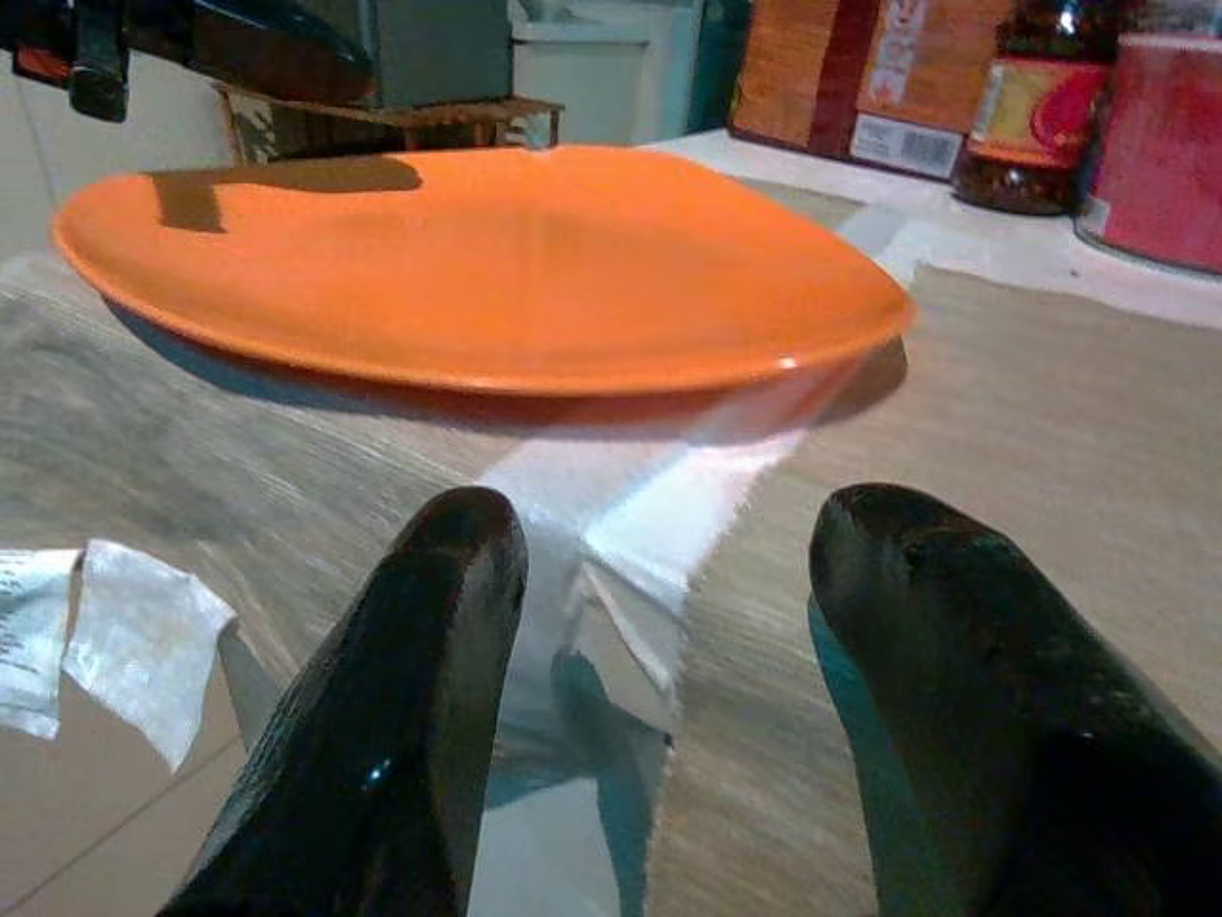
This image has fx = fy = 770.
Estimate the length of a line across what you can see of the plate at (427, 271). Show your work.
Actual size ≈ 20.6 cm
Opposite edges: (79, 271), (883, 271)
Apparent size = 883 − 79 = 804 px
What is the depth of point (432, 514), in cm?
9.7
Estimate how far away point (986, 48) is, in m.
0.43
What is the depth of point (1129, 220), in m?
0.34
